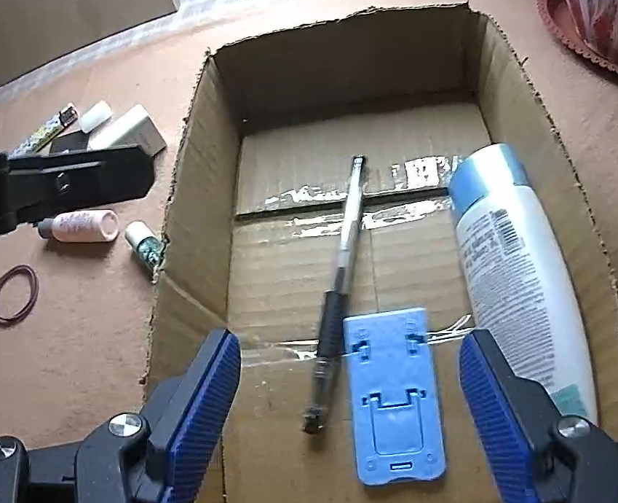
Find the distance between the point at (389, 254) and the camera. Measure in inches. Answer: 9.0
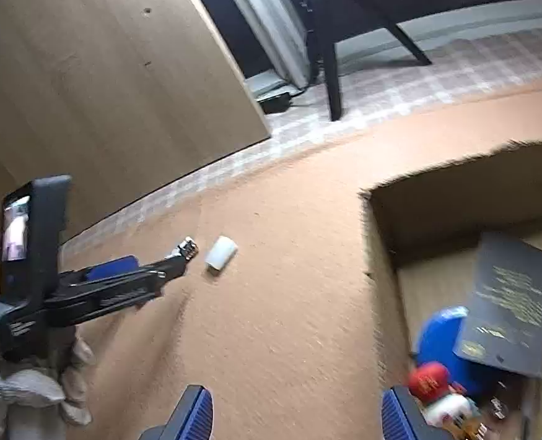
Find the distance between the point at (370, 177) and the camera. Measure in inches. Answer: 13.0
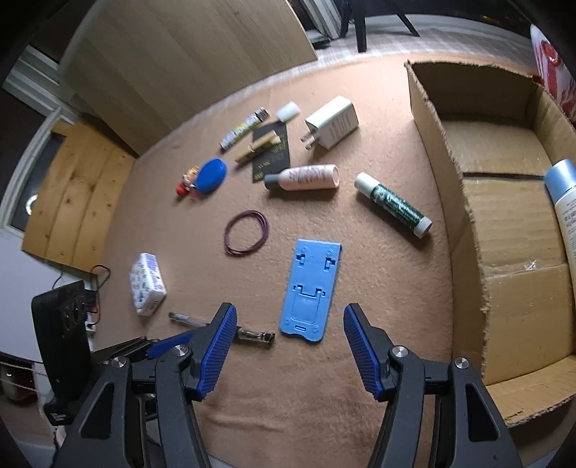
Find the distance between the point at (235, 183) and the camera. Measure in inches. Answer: 10.0
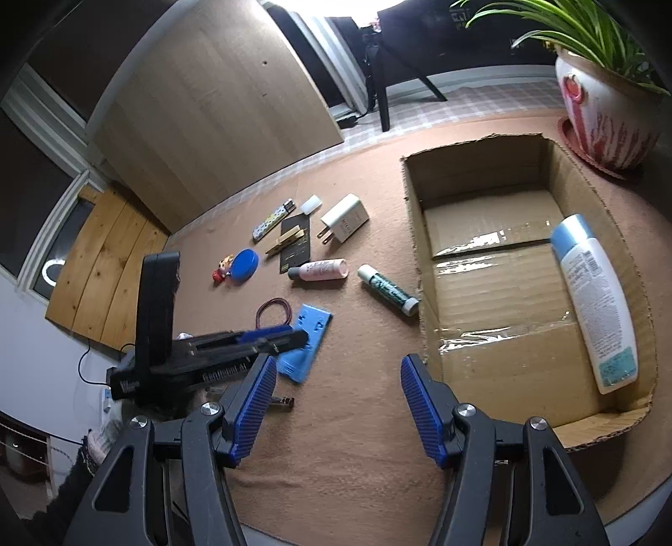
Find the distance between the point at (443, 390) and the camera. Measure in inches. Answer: 3.4
